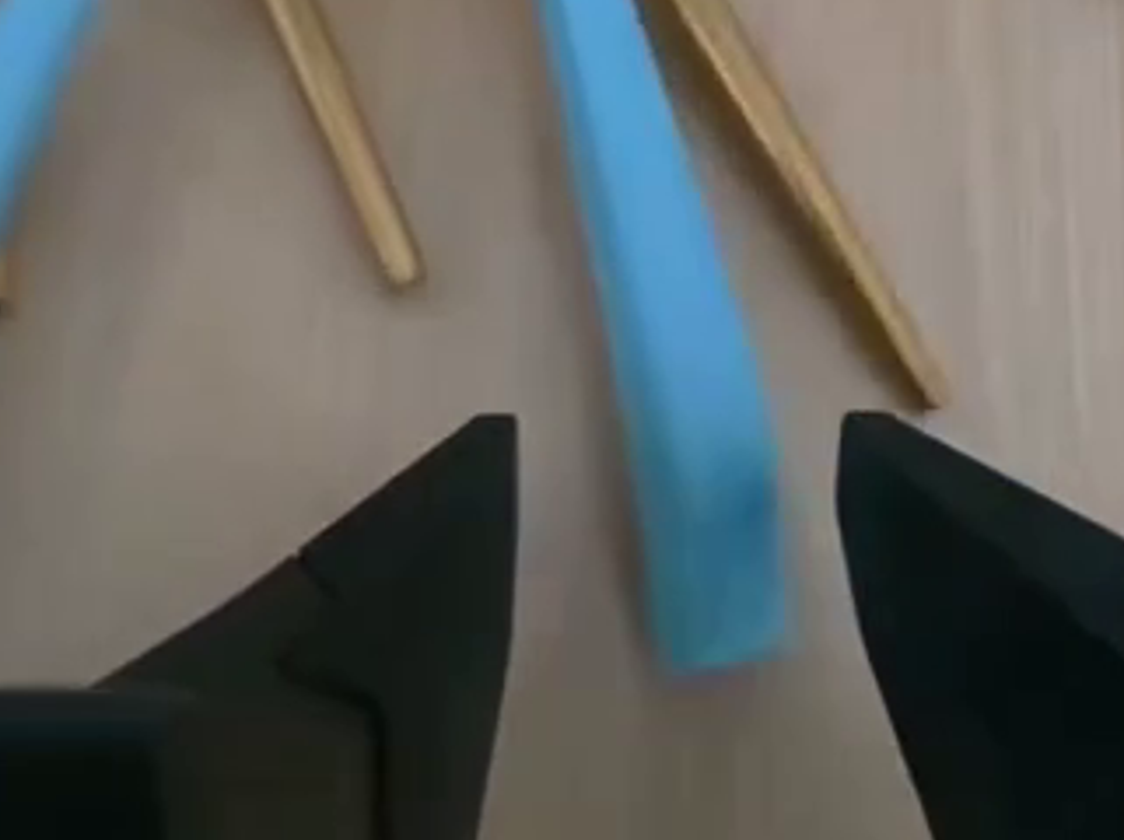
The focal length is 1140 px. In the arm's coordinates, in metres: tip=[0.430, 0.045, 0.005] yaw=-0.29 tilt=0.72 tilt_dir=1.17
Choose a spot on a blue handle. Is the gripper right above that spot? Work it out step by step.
Blue handle: at (681, 355)
Going straight down, the gripper lands at: (679, 451)
Offset right in the picture ≈ -0.001 m
Offset up in the picture ≈ 0.009 m
Picture right, in the arm's axes = (cos(yaw), sin(yaw)) = (cos(-0.29), sin(-0.29)) = (0.958, -0.286)
Picture up, in the arm's axes = (-sin(yaw), cos(yaw)) = (0.286, 0.958)
Move = offset right × picture right + offset up × picture up = -0.001 × (0.958, -0.286) + 0.009 × (0.286, 0.958) = (0.002, 0.009) m
Goal = tip + move = (0.430, 0.045) + (0.002, 0.009) = (0.432, 0.054) m
Length of the move = √(0.002² + 0.009²) = 0.009 m
Lined up (within 0.02 m)? 0.009 < 0.02, so yes
